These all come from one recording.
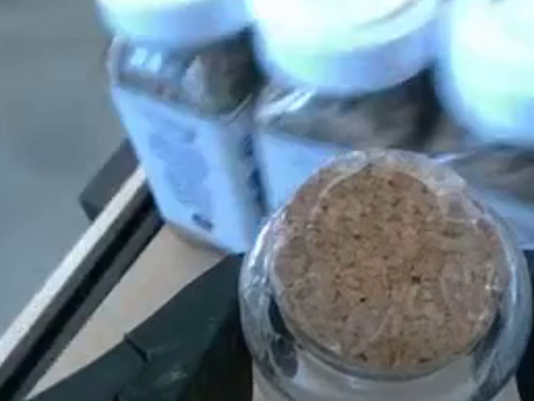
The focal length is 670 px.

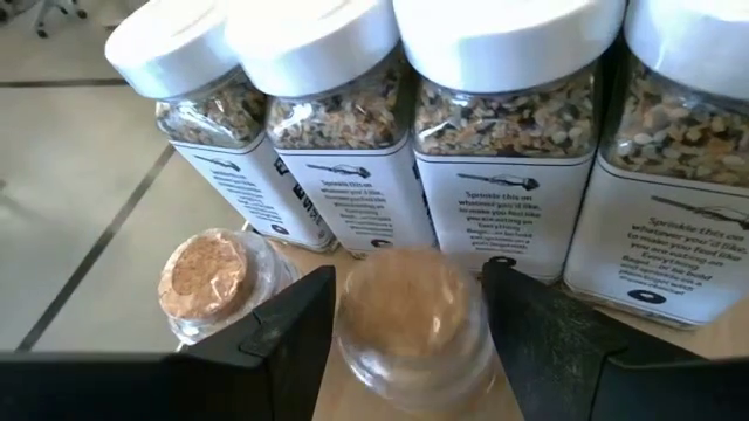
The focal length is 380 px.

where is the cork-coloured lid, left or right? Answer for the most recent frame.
Left.
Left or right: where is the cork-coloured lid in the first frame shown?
Right.
